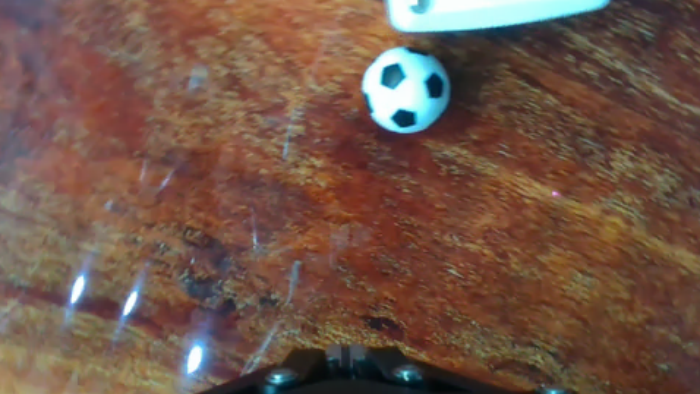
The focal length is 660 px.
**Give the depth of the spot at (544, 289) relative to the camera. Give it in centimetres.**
31.4cm

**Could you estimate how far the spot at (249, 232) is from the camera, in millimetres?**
310mm

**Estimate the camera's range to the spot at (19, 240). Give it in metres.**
0.314m

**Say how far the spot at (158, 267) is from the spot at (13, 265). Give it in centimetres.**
6.8cm

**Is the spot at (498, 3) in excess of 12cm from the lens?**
yes

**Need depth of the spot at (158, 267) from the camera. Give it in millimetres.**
316mm

